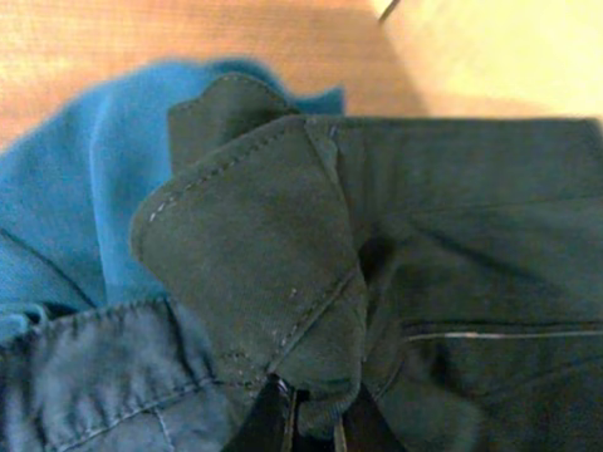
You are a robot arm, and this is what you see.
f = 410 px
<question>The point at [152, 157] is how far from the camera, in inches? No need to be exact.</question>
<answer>About 7 inches</answer>
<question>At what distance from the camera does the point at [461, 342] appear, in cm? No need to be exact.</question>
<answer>About 20 centimetres</answer>
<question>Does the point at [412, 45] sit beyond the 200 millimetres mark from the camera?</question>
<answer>Yep</answer>
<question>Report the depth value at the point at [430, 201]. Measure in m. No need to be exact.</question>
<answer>About 0.22 metres</answer>
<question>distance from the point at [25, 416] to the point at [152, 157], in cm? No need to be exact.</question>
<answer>About 10 centimetres</answer>
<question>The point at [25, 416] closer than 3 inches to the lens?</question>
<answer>Nope</answer>
